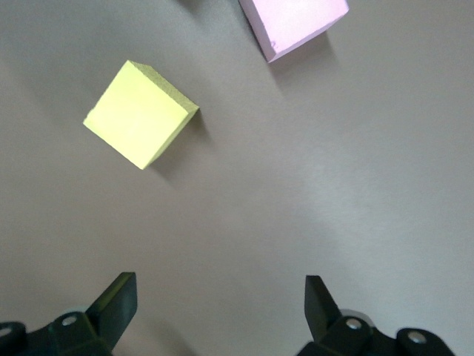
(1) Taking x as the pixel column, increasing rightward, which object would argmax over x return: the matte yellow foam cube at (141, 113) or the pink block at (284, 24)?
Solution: the pink block
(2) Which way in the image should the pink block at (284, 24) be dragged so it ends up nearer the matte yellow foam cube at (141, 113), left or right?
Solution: left
